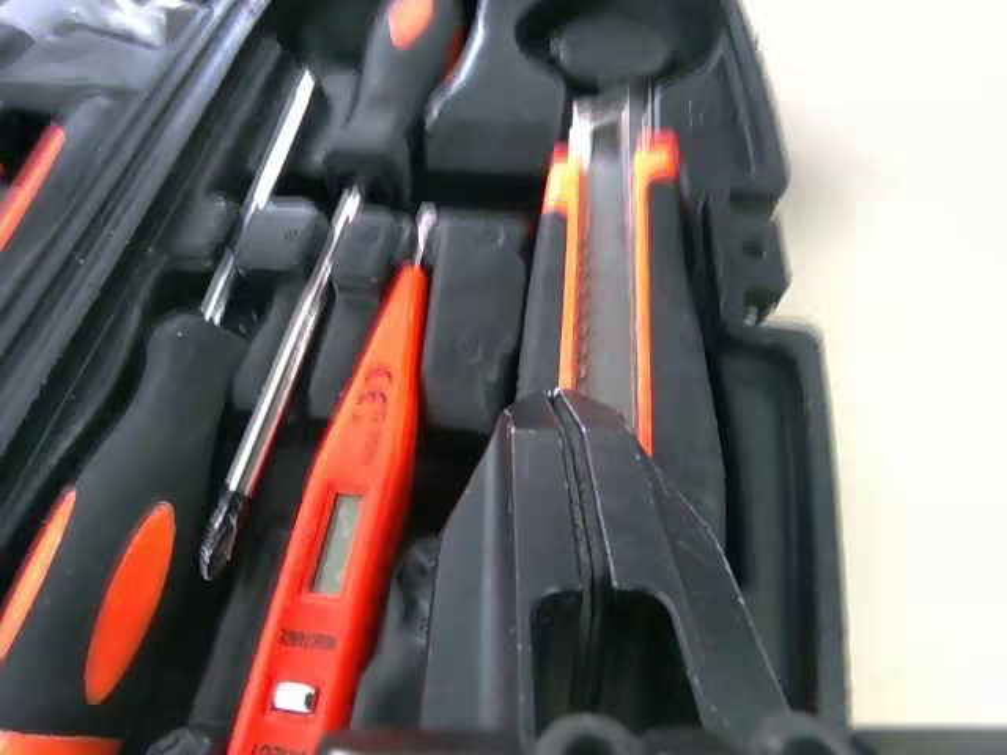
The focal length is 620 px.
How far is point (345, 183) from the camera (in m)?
0.153
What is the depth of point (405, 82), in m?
0.163
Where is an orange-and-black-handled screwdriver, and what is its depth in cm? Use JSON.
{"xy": [326, 606], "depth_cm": 9.6}
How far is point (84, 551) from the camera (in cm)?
10.1
